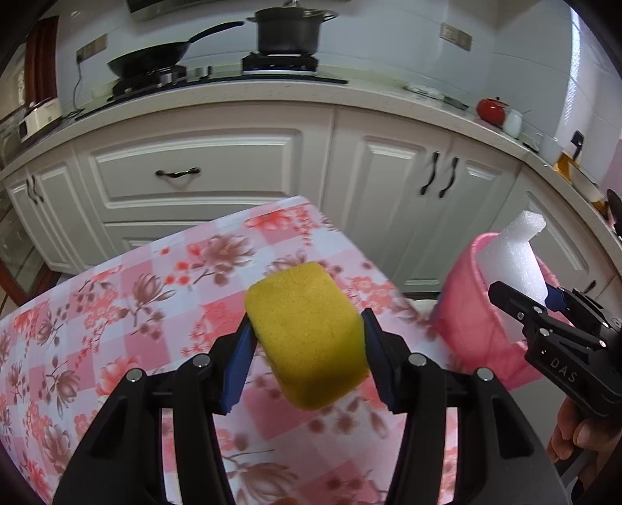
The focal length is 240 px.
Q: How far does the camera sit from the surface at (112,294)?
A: 24.7 centimetres
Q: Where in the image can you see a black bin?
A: I can't tell, because I don't see any black bin.
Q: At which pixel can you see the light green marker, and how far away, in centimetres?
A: I can't tell, because I don't see any light green marker.
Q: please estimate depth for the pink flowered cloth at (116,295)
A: 24.8 centimetres
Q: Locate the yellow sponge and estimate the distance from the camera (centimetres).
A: (306,334), 10.2 centimetres
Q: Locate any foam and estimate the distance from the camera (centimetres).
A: (514,264), 12.8 centimetres
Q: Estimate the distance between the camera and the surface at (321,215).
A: 39.9 centimetres
